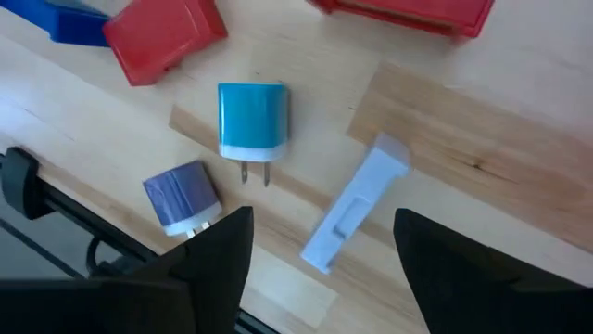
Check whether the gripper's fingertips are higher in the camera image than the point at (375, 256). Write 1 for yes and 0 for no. 1
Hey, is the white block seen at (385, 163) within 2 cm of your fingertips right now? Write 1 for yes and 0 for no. 0
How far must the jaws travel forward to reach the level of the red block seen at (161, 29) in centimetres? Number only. 6.8
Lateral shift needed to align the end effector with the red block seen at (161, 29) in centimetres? 7.8 left
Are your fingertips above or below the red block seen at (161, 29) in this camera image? below
